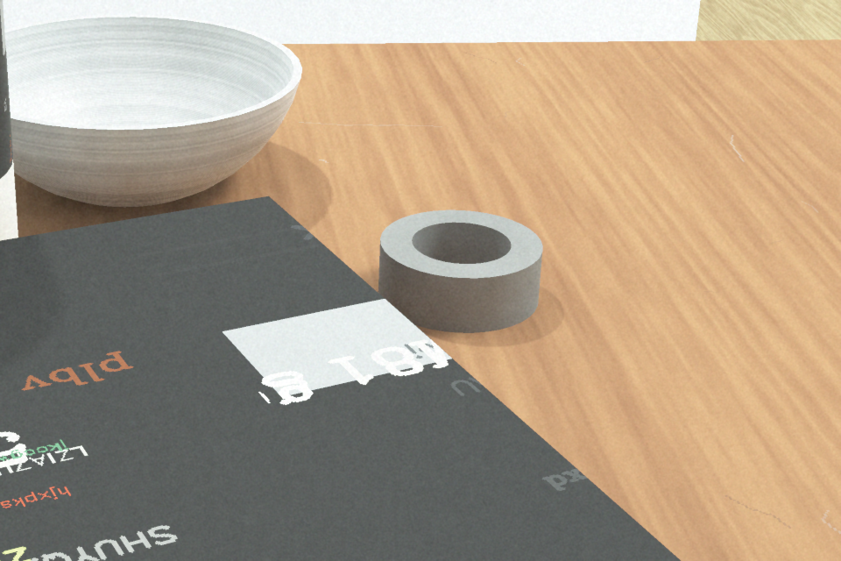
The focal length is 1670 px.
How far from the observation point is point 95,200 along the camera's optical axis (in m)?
0.582

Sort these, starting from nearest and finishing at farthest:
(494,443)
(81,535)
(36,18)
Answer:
(81,535) → (494,443) → (36,18)

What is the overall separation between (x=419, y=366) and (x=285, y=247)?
0.080 meters

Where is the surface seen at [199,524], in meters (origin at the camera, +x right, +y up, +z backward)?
(-0.048, -0.053, -0.364)

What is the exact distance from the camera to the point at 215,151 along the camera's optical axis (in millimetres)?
568

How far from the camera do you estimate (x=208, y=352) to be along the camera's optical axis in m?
0.434

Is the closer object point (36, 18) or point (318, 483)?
point (318, 483)

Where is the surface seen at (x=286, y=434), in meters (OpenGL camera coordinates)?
(-0.032, -0.037, -0.400)

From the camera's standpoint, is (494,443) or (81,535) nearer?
(81,535)

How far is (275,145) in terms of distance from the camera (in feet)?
2.157

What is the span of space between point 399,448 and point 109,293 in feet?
0.364

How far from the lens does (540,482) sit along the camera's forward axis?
15.17 inches

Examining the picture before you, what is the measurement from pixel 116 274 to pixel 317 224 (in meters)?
0.128

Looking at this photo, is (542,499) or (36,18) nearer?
(542,499)

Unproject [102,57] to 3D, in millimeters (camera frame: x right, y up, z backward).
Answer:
(-125, 88, -656)

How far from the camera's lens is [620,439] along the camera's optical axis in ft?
1.533

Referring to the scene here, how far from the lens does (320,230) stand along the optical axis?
58.5 cm

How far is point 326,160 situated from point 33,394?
0.827 ft

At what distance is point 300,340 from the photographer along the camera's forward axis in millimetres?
443

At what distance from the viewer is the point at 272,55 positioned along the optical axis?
63.4 centimetres

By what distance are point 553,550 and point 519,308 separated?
172mm

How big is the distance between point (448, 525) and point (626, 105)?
382mm

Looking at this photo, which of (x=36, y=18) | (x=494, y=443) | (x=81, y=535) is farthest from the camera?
(x=36, y=18)
